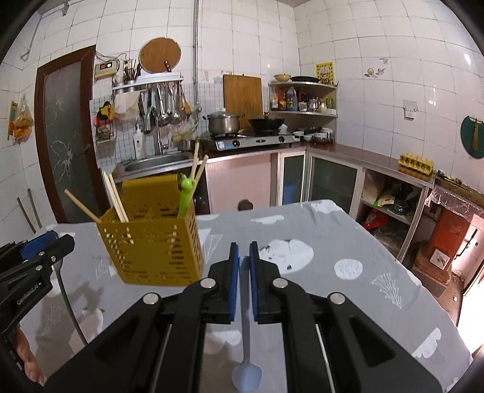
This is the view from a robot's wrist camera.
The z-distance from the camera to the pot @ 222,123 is 128.1 cm.
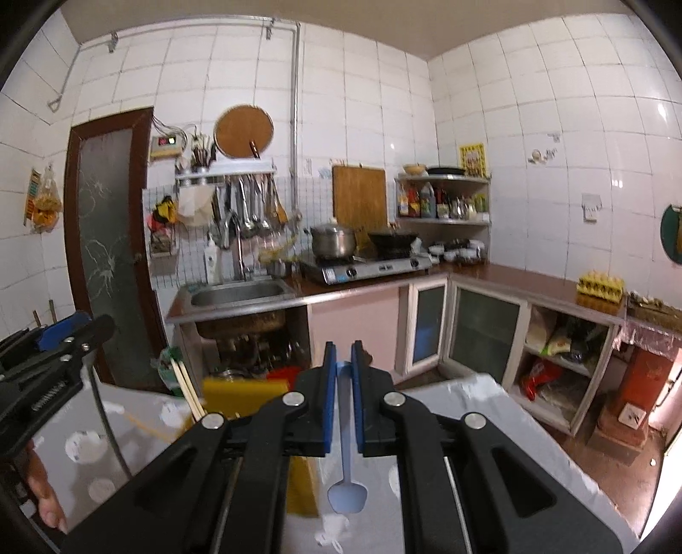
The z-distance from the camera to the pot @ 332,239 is 134.1 cm.
